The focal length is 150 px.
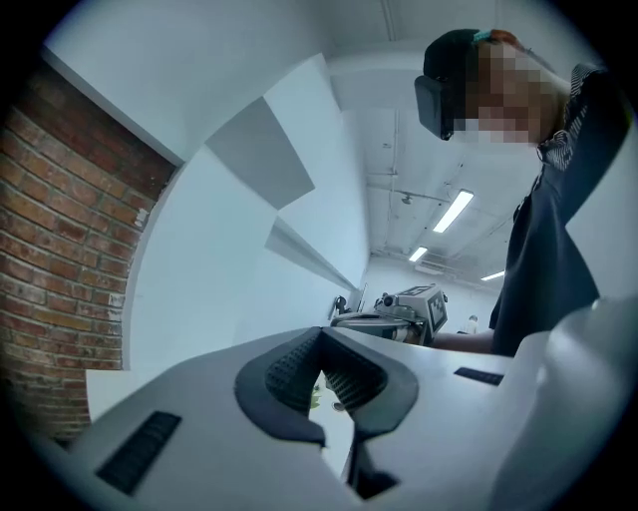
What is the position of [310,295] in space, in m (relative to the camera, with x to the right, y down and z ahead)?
(-0.107, 0.463, 1.693)

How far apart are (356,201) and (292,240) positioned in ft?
4.322

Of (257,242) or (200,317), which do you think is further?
(257,242)

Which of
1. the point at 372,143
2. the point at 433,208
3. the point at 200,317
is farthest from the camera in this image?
the point at 433,208

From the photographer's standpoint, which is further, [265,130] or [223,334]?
[223,334]

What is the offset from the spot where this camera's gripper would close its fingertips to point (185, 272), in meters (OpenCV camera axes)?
(-0.398, -0.003, 0.243)

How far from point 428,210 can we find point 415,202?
37.0 centimetres

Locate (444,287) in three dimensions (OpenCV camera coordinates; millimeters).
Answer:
(4539, 1181, 4539)

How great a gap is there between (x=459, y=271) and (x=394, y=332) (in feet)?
20.215

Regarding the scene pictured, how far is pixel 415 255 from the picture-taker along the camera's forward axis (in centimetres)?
395.9

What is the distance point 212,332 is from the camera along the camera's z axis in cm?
46.3

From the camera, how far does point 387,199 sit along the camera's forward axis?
265.1cm

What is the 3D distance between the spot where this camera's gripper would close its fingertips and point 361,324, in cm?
8.0

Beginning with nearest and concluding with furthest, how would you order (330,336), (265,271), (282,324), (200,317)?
(330,336)
(200,317)
(265,271)
(282,324)

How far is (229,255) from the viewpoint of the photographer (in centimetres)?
48.5

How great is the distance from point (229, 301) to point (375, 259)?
558.8cm

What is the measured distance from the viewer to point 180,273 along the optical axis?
0.339m

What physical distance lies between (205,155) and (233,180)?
0.390 ft

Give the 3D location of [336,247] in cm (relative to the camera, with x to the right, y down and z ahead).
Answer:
(18.2, -9.5, 164.0)

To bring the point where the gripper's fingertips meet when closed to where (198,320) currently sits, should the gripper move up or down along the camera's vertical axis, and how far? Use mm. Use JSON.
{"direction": "down", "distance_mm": 168}

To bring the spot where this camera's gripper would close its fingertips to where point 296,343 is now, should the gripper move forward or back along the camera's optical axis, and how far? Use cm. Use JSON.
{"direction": "back", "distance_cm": 2.6}

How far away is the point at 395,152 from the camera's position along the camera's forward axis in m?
1.686

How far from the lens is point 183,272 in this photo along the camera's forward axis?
347mm

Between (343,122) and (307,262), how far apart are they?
4.348ft

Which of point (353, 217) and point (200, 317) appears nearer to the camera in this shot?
point (200, 317)

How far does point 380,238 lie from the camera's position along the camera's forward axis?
4351 mm

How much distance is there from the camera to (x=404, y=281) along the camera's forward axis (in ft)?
16.612
